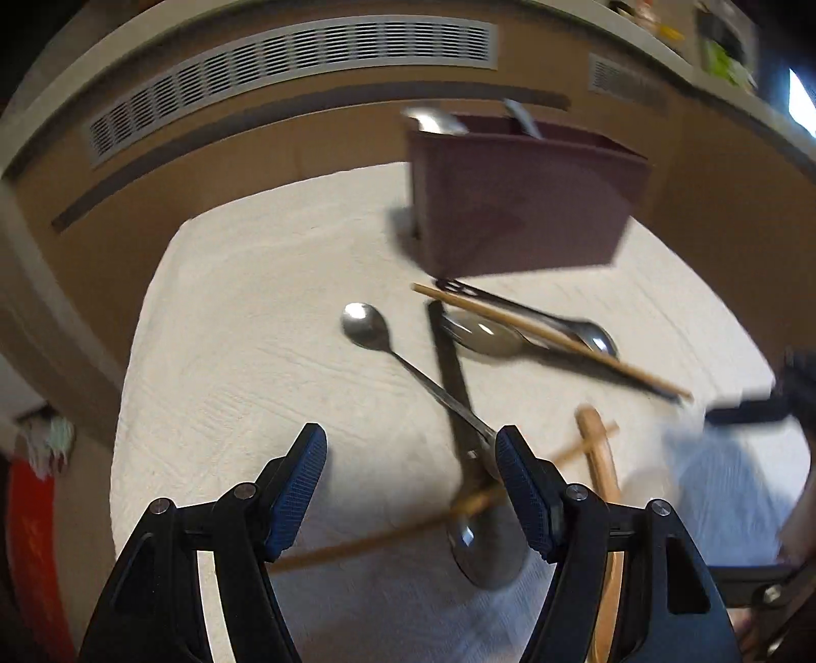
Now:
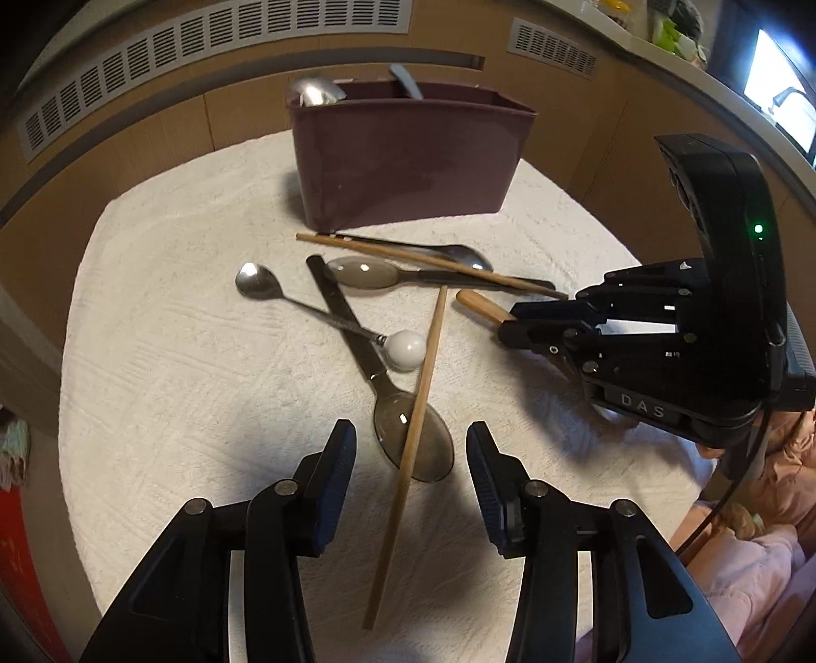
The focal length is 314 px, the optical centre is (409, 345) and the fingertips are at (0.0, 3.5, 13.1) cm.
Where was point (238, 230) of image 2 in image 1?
[343, 267]
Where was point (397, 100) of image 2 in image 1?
[519, 137]
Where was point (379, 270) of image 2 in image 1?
[500, 335]
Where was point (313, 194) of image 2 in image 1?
[435, 231]
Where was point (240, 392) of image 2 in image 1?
[361, 459]
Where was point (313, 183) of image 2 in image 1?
[436, 220]
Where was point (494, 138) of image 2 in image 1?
[611, 186]
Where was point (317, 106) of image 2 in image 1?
[443, 135]
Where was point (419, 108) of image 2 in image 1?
[542, 148]
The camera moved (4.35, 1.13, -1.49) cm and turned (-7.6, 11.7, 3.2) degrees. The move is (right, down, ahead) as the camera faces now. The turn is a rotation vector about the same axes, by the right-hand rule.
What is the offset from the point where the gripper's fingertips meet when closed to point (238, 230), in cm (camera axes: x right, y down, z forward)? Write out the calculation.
Same point in image 1: (343, 267)
Lens distortion: too large to triangulate
Depth by eye ≈ 22.1 cm
Right of the camera ≈ -14.2 cm
Down from the camera ≈ -9.6 cm
From the fingertips = (right, down, depth) - fingertips = (-14.2, -9.6, 22.1) - (0.0, 3.5, 13.1) = (-14.2, -13.1, 9.0) cm
If I closed now, would that point be between the fingertips? no
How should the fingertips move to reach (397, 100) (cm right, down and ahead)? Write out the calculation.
Same point in image 1: (519, 137)
Lens distortion: too large to triangulate
Depth by eye ≈ 15.3 cm
Right of the camera ≈ -0.7 cm
Down from the camera ≈ -15.3 cm
From the fingertips = (right, down, depth) - fingertips = (-0.7, -15.3, 15.3) - (0.0, 3.5, 13.1) = (-0.7, -18.8, 2.2) cm
If I closed now, would that point be between the fingertips? no
